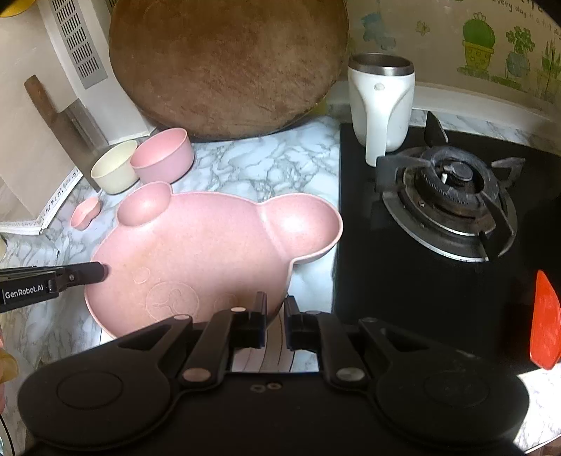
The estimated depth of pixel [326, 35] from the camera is twenty-eight centimetres.
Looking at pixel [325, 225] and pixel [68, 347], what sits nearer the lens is pixel [325, 225].
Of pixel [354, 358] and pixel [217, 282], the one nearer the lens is pixel [354, 358].
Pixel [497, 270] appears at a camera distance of twenty-one centimetres.
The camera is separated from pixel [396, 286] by twenty-three centimetres.
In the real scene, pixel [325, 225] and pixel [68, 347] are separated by thirty-six centimetres, point to point.
